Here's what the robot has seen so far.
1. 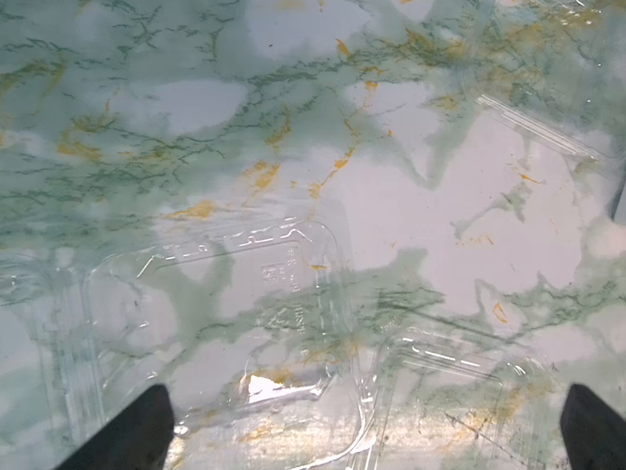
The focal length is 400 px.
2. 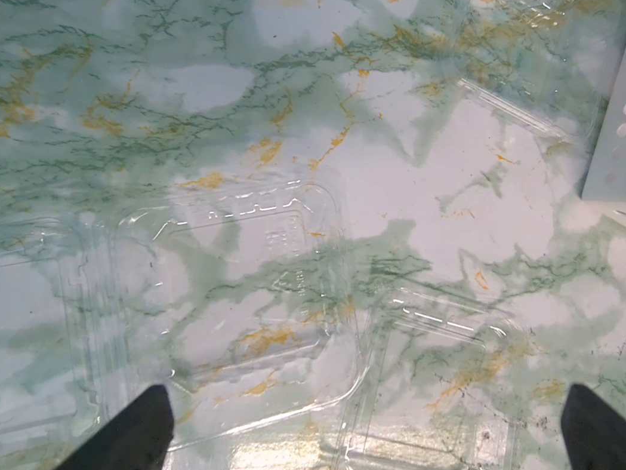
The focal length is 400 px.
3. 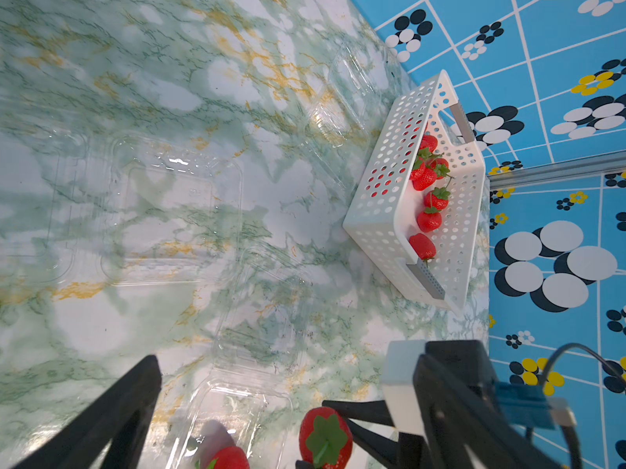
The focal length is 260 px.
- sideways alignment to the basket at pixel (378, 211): right by 11.5 cm
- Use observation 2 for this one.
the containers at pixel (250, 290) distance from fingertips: 12.7 cm
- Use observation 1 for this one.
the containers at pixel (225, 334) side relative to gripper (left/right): left
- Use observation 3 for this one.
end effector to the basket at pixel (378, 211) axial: 22.3 cm
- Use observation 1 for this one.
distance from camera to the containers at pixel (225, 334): 18.9 cm
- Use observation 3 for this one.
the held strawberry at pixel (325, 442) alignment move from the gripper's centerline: right by 3.0 cm; down by 12.3 cm
